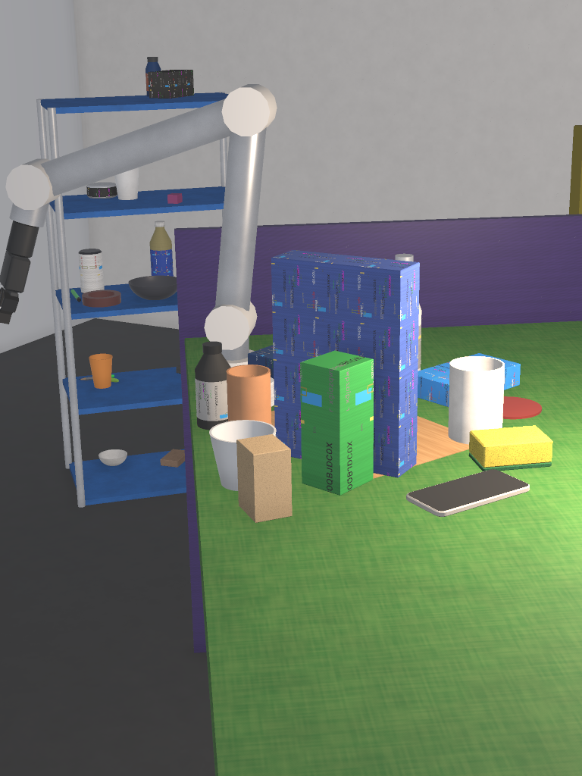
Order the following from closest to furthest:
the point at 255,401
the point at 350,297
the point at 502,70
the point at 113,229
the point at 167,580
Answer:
the point at 350,297, the point at 255,401, the point at 167,580, the point at 502,70, the point at 113,229

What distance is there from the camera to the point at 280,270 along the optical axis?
5.498 ft

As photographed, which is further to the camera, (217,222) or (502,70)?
(217,222)

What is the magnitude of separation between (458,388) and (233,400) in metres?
0.335

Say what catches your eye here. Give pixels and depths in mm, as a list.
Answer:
- bottle (211, 386): 1852 mm
- box (352, 324): 1640 mm

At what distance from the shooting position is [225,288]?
2.076 m

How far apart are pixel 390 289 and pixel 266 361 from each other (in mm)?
450

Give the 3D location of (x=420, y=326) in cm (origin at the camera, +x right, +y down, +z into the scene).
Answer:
(21.6, -10.3, 201.0)

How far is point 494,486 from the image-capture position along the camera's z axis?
1616 millimetres

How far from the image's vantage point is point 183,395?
242.8cm

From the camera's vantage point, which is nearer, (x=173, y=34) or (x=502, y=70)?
(x=502, y=70)

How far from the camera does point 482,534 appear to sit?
1492 millimetres

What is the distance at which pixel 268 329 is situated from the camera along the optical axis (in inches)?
94.66

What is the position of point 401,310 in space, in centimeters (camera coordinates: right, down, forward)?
(14.7, -10.3, 160.0)

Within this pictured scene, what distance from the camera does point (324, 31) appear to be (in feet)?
14.749

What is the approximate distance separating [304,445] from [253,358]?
0.409 m

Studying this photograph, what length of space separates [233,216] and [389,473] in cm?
59.2

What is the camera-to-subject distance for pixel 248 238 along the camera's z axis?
2.051 meters
